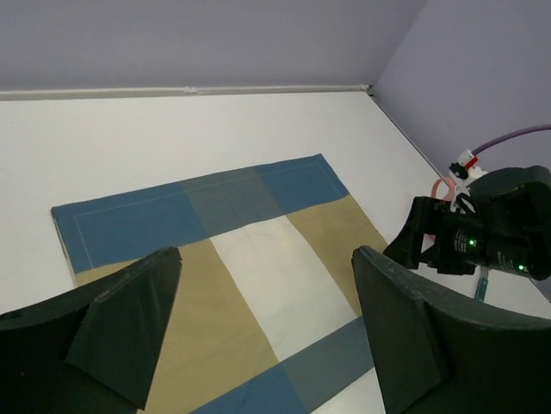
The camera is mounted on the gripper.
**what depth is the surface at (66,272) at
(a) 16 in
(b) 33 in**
a

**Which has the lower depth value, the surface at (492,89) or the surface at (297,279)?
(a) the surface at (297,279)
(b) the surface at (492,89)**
a

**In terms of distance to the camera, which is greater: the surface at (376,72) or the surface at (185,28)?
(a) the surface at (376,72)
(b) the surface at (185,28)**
a

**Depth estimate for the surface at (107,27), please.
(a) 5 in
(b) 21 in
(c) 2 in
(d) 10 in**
b

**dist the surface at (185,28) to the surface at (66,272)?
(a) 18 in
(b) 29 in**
a

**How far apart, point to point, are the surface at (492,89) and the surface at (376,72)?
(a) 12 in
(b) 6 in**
a

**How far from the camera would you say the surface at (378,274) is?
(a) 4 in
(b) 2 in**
a

